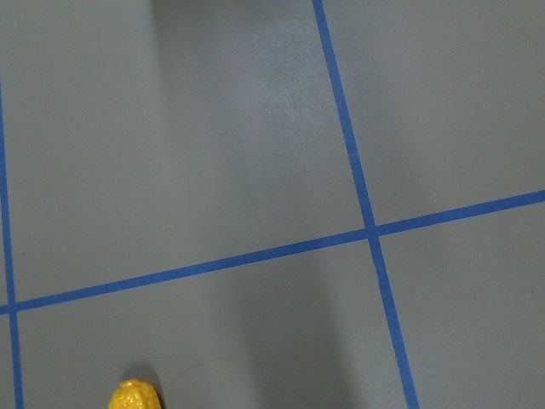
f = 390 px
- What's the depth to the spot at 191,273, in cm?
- 40.5cm
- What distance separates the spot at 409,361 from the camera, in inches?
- 14.1in
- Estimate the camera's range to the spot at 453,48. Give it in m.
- 0.385m
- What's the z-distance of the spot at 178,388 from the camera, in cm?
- 39.3cm
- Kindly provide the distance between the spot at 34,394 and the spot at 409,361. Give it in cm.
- 39.0cm
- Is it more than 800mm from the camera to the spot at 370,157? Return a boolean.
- False
